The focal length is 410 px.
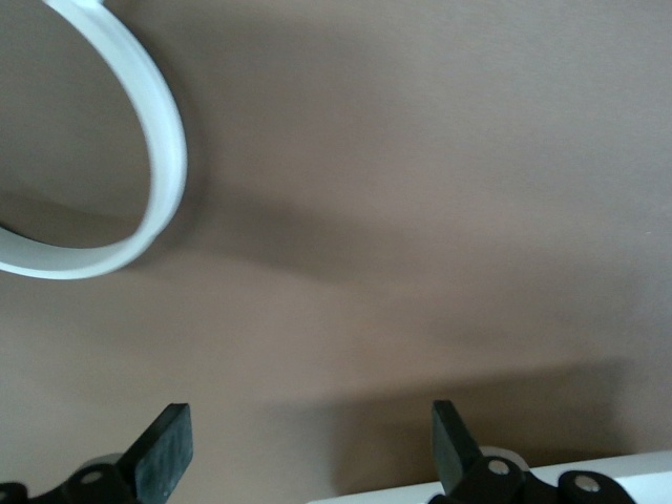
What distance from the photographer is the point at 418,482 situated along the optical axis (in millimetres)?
375

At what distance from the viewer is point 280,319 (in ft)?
0.920

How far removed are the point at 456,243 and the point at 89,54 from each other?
22.1 centimetres

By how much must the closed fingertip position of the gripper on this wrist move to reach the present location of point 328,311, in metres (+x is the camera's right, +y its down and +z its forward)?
(0.003, -0.025, 0.112)

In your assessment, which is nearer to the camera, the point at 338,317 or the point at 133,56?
the point at 133,56

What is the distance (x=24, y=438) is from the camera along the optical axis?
0.354m

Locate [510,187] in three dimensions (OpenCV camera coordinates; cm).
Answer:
(9.7, -3.9, 22.9)

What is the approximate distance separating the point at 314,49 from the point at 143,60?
81 millimetres

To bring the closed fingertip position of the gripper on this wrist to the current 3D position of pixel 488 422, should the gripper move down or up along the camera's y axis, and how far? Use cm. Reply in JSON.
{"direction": "down", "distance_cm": 7.3}

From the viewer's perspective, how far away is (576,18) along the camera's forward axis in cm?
18.8

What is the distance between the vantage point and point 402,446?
0.348m

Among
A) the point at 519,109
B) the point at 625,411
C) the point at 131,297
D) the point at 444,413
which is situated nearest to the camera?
the point at 444,413

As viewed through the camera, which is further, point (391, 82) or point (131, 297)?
point (131, 297)

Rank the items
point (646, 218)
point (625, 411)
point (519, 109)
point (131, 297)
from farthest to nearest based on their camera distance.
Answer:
point (625, 411), point (131, 297), point (646, 218), point (519, 109)

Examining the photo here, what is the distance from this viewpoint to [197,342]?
293 mm

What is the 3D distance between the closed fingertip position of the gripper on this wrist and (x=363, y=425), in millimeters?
191

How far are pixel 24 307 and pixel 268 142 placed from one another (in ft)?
0.700

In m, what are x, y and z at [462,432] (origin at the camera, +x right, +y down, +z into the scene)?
(0.038, 0.054, 0.124)

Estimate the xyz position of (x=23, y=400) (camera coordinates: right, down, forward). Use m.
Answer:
(-0.257, 0.117, 0.329)

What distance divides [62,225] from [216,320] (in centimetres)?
11.2

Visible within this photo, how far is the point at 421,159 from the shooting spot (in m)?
0.222

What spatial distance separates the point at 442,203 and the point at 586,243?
9.4 cm

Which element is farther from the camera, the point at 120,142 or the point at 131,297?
the point at 131,297

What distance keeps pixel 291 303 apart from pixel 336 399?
0.098 meters

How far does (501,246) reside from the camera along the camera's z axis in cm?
24.8

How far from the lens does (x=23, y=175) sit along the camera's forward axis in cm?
23.2

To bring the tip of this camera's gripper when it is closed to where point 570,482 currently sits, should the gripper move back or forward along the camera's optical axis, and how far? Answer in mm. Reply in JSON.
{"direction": "back", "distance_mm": 68}
